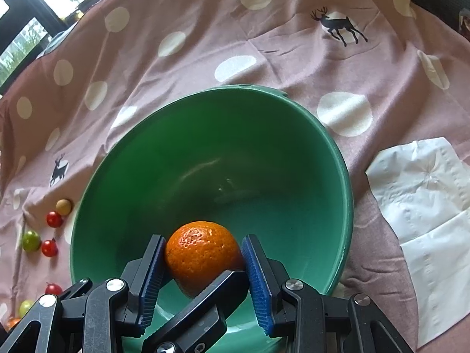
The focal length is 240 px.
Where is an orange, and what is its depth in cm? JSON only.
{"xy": [200, 249], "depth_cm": 9.8}
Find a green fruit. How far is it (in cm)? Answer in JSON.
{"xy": [31, 241], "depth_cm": 31.1}
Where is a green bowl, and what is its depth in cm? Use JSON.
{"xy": [240, 158], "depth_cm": 20.9}
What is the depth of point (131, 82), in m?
0.42
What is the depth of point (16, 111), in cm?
52.1
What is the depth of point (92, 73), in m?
0.46
